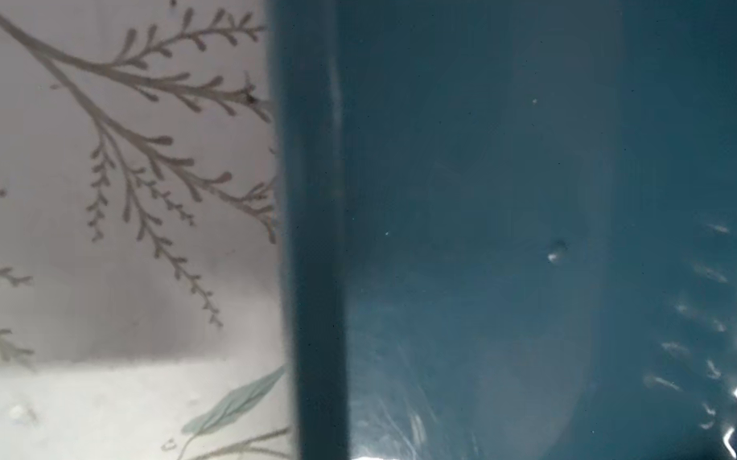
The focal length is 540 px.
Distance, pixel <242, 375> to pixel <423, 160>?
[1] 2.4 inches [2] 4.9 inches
1
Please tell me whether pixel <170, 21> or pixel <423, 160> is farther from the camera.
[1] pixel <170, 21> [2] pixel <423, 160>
2
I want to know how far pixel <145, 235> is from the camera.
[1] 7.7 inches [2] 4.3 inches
2
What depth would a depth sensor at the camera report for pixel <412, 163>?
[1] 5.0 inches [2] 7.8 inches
1
